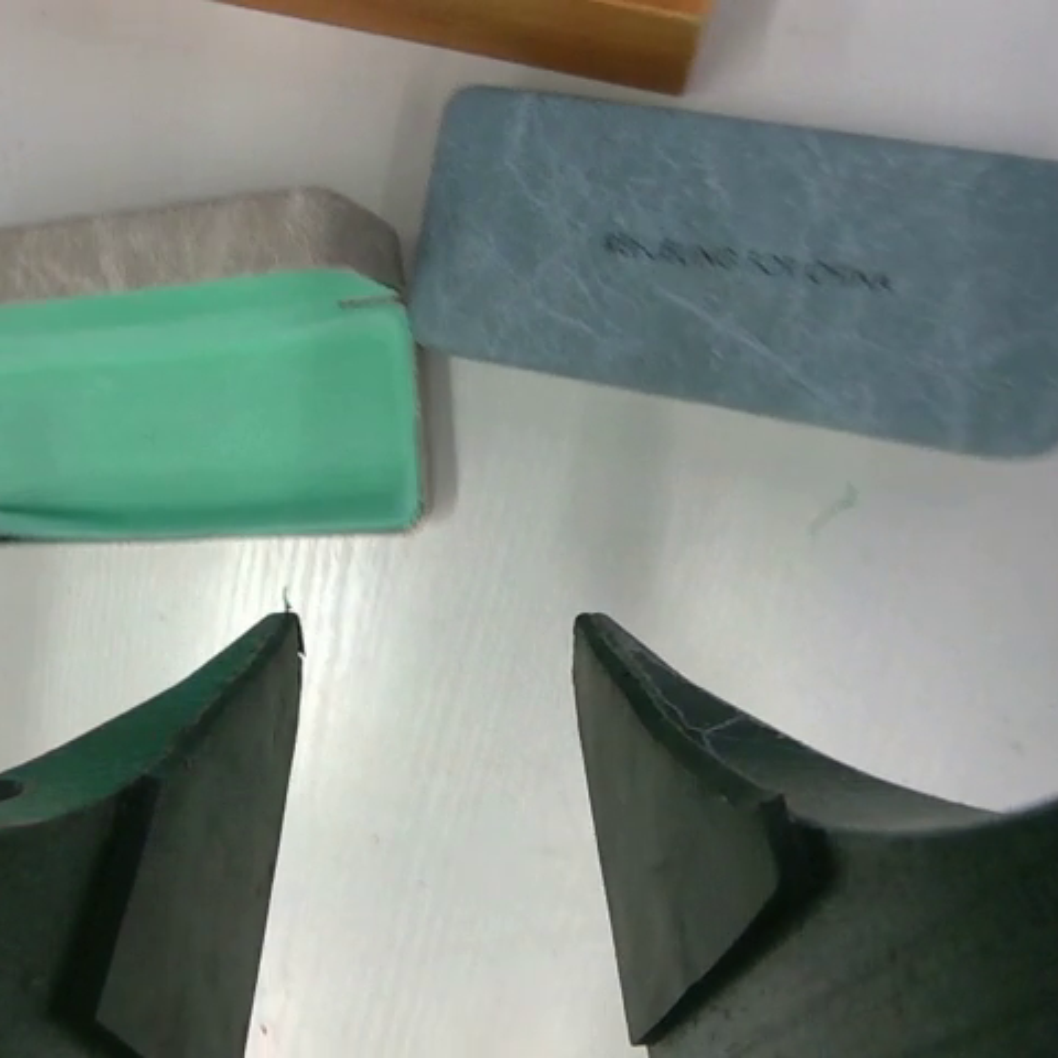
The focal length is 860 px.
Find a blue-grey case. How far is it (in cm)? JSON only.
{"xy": [891, 287], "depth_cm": 19.6}
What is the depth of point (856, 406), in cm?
20.1
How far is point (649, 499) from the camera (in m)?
0.246
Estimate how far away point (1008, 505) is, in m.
0.229
